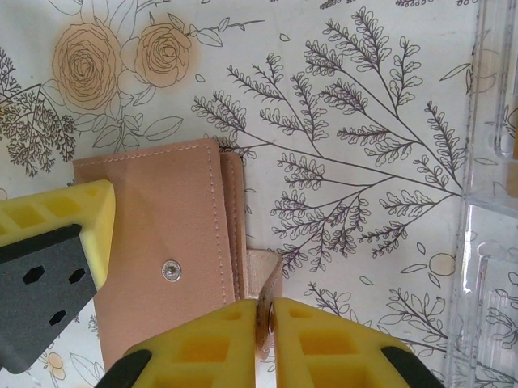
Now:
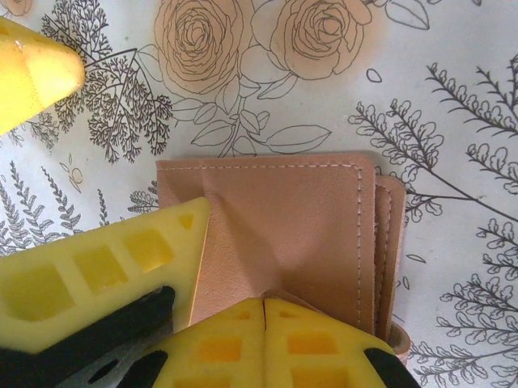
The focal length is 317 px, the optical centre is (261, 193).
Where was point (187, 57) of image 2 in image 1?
[80, 85]
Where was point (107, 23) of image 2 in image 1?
[14, 68]
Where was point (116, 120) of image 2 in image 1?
[31, 141]
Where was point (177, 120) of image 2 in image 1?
[80, 132]
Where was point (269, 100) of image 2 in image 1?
[141, 105]
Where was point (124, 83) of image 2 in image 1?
[34, 111]
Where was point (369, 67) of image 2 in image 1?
[196, 73]
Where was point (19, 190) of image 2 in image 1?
out of view
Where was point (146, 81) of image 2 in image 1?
[52, 106]
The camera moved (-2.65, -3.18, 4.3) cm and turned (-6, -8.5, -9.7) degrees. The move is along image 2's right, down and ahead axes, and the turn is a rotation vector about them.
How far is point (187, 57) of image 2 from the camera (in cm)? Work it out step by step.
Match in image 1: (80, 85)
Lens distortion: small
With the camera's turn undone = (80, 85) rotated by (6, 8.5, 9.7) degrees = (154, 30)
Disparity in x = 154 − 187 = -33 px
Pixels from centre = 154 − 261 = -107 px
Depth = (focal length × move right − pixels from centre × move ahead) / disparity = (317 × (-2.65) − (-107) × 4.3) / (-33) = (-840.05 − (-460.1)) / (-33) = -379.95 / (-33) = 11.5 cm
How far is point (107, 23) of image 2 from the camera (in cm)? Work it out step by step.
Match in image 1: (14, 68)
Lens distortion: small
With the camera's turn undone = (14, 68) rotated by (6, 8.5, 9.7) degrees = (97, 7)
Disparity in y = 7 − 23 = -16 px
Pixels from centre = 7 − 193 = -186 px
Depth = (focal length × move down − pixels from centre × move ahead) / disparity = (317 × (-3.18) − (-186) × 4.3) / (-16) = (-1008.06 − (-799.8)) / (-16) = -208.26 / (-16) = 13.0 cm
